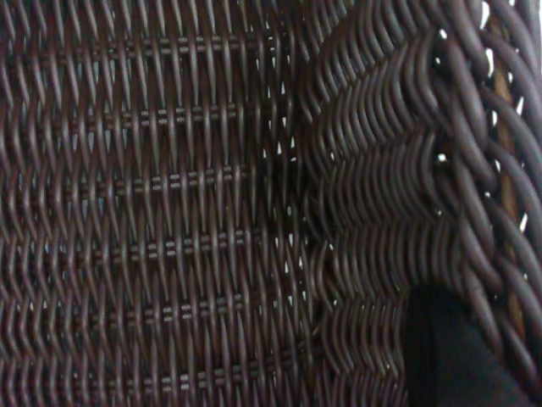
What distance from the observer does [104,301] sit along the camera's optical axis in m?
0.184

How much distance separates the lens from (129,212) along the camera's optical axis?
0.187 m

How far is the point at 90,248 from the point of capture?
0.185 m

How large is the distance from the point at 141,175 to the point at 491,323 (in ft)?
0.430

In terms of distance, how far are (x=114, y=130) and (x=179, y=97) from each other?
0.026m

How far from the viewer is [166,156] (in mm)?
189

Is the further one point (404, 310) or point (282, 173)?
point (282, 173)

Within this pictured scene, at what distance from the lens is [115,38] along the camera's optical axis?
0.627 ft

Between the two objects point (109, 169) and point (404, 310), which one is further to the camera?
point (109, 169)

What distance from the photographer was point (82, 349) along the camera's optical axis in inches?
7.17

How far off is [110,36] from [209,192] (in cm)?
6.8

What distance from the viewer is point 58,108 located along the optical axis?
0.619 ft

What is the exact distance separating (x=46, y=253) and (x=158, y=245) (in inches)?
1.52

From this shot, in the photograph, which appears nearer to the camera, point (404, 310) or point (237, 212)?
point (404, 310)

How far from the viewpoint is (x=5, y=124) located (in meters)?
0.188

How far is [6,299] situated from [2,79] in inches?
3.11

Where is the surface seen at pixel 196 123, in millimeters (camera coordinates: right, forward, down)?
(-29, 190, -32)

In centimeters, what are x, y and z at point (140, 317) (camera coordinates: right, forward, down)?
(-4.8, 18.5, 3.8)

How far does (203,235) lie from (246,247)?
0.016 metres

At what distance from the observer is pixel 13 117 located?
18.8 centimetres

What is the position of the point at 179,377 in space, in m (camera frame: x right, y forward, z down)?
(-0.034, 0.183, 0.059)
